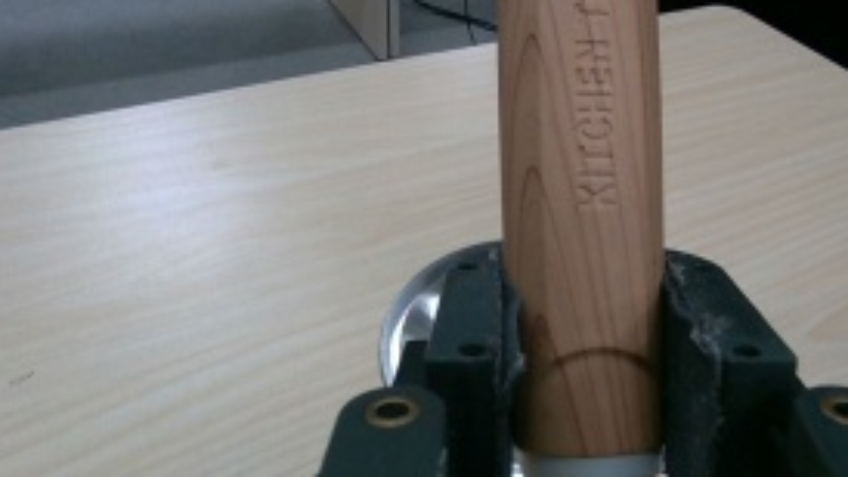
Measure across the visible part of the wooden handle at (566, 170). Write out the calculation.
Actual size ≈ 2.3 cm
Edge pixels: (504, 172), (662, 169)
Size in pixels = sqrt((662 - 504)^2 + (172 - 169)^2) = 158 px
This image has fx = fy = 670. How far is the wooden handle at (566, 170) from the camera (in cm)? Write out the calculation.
Distance = focal length * actual size / size in pixels = 670 * 2.3 / 158 = 9.8 cm
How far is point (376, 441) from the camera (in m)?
0.07
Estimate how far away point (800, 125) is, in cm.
50.6
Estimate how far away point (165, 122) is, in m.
0.41
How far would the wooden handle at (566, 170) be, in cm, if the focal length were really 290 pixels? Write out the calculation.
Distance = focal length * actual size / size in pixels = 290 * 2.3 / 158 = 4.2 cm
